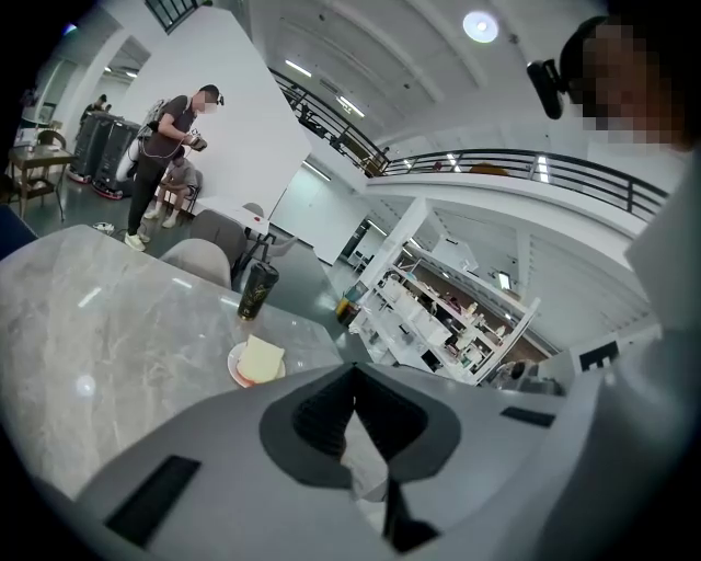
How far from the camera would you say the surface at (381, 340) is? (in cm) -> 247.4 cm
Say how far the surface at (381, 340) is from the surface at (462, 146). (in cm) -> 459.4 cm
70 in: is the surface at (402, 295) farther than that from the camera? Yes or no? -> yes
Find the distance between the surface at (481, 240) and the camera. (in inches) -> 106.6 in
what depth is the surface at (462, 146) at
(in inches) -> 108.9 in
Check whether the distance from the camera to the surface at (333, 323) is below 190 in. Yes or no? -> yes
